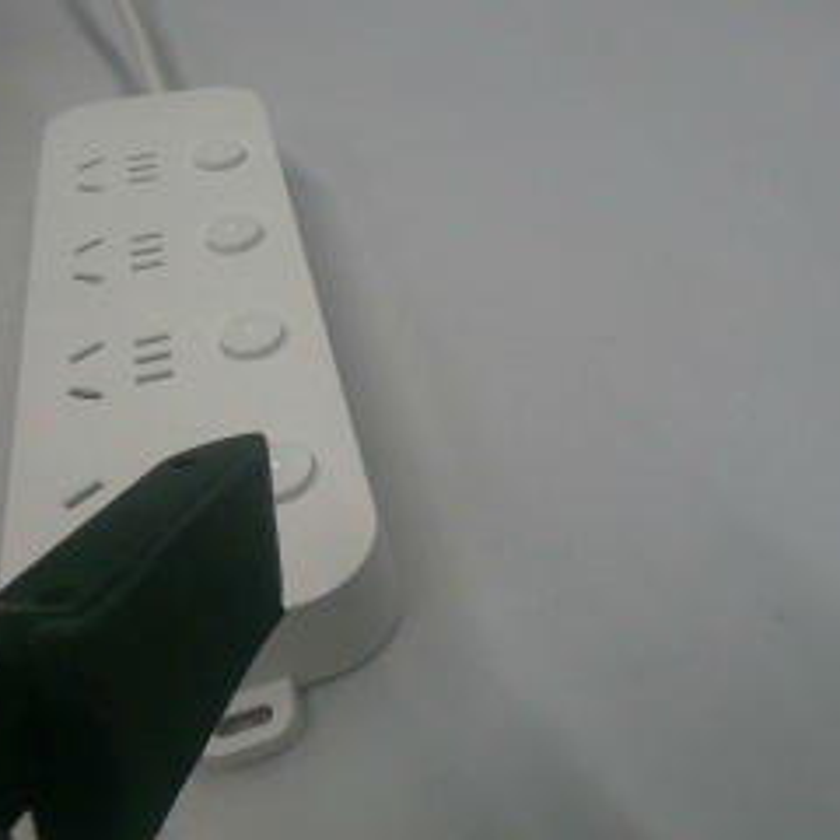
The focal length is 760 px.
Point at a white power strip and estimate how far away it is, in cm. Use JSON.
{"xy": [176, 337], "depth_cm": 17.4}
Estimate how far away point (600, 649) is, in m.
0.16
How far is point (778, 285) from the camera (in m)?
0.24
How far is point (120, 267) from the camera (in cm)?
19.1
